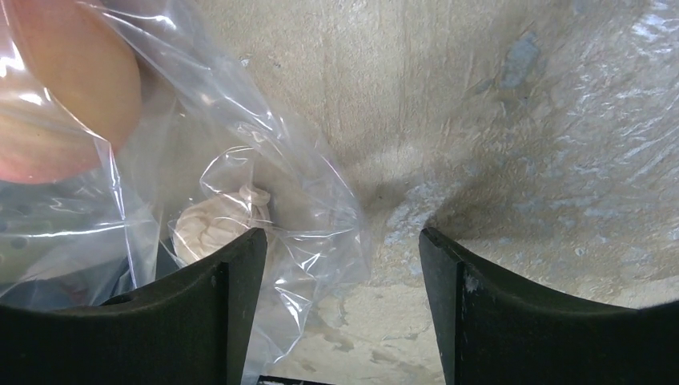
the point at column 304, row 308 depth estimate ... 224 mm.
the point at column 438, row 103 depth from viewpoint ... 114 mm.
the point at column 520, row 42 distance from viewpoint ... 96 mm.
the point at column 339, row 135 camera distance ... 136 mm.
